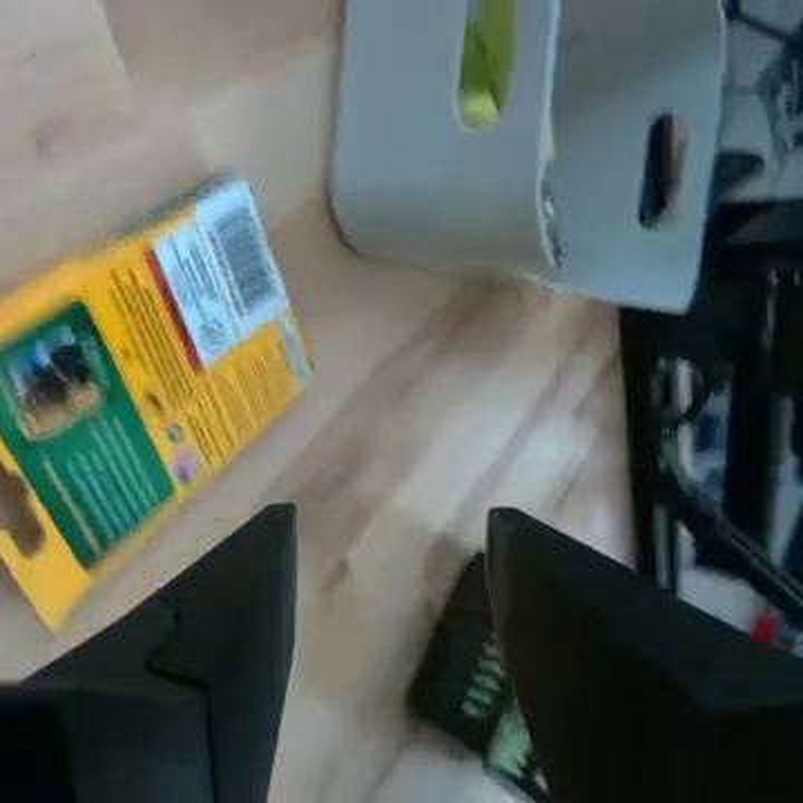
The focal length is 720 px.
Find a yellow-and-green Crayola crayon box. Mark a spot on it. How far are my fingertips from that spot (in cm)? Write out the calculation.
Where the fingertips would meet: at (394, 534), depth ≈ 11.0 cm
Yellow-and-green Crayola crayon box: at (114, 378), depth ≈ 18.2 cm
Forward = object depth - fingertip depth = 18.2 - 11.0 = 7.2 cm
Right of the fingertips ≈ -6.4 cm
Down from the fingertips ≈ -2.7 cm
Total distance = √(forward² + right² + down²) = √(7.2² + (-6.4)² + (-2.7)²) = 10.0 cm
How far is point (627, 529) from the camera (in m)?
0.62
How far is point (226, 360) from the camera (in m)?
0.21
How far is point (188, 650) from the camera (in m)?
0.06
